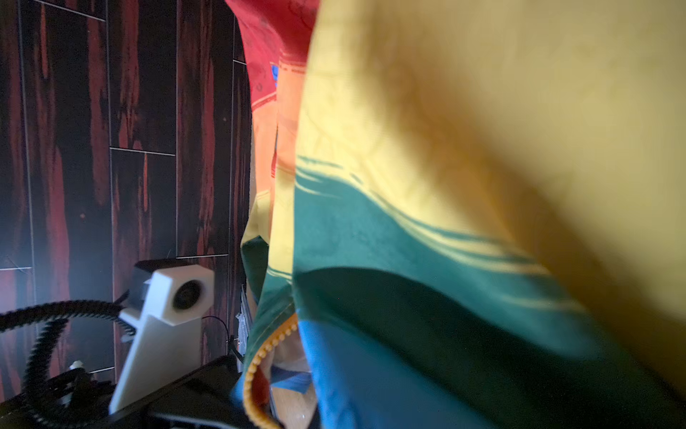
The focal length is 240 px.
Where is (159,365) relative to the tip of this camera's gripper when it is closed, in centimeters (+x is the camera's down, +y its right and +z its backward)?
(4.7, -12.8, -6.8)

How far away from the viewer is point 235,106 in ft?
1.961

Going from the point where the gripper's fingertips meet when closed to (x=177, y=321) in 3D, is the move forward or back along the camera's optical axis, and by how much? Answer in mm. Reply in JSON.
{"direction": "forward", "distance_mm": 62}

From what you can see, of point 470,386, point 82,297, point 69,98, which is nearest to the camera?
point 470,386

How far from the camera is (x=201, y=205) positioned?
1.943ft

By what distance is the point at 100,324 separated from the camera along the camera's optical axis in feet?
1.717

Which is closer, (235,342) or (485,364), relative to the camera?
(485,364)

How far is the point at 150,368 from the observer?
0.158 m

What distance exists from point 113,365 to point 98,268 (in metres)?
0.214

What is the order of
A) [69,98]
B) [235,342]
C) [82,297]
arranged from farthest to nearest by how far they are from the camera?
[235,342], [82,297], [69,98]

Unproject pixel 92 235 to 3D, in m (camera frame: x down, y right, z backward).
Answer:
(0.046, -0.538, -0.502)

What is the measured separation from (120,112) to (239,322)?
20.55 inches

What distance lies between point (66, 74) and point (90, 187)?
20.0 centimetres

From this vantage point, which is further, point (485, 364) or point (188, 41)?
point (188, 41)

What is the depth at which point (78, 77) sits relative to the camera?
46.5 centimetres

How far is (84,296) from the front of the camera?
506mm

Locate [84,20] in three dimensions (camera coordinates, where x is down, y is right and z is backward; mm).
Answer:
(-342, -508, -461)

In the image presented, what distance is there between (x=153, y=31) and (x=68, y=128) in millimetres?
249

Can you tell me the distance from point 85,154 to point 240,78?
349 mm

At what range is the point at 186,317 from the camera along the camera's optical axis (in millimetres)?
163

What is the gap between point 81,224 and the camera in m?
0.492

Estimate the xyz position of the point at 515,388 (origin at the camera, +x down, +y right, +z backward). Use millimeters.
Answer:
(44, 44, -64)

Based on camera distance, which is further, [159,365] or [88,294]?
[88,294]

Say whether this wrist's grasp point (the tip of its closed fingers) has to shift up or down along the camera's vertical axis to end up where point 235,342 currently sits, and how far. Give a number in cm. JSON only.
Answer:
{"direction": "down", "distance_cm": 28.8}

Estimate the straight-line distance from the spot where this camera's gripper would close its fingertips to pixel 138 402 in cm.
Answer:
15.5

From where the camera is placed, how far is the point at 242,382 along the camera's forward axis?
98mm

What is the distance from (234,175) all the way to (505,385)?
0.660 metres
